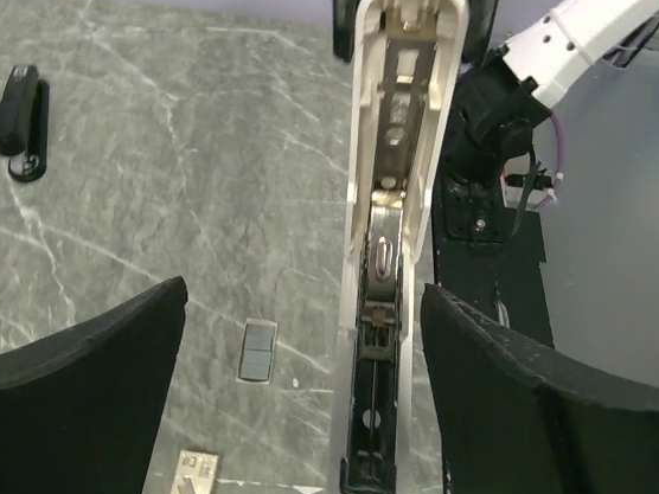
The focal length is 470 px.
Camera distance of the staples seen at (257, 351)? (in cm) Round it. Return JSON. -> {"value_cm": 43}
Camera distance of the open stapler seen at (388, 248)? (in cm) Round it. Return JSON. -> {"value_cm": 16}
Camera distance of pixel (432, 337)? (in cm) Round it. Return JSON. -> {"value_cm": 13}
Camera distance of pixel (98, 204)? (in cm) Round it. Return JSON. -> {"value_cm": 49}
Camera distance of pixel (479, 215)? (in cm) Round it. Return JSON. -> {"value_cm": 52}
